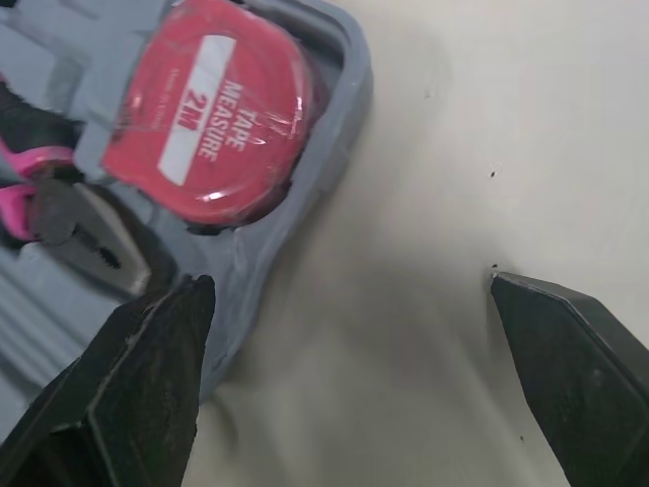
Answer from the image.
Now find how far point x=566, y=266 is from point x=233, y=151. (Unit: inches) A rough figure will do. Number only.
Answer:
3
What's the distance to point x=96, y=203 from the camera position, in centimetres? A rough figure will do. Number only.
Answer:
12
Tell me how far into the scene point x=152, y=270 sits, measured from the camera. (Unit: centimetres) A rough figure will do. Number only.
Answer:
11
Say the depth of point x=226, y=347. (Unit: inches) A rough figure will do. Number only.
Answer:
4
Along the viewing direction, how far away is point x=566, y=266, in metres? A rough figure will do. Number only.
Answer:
0.10
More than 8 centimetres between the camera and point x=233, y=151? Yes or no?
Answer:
yes
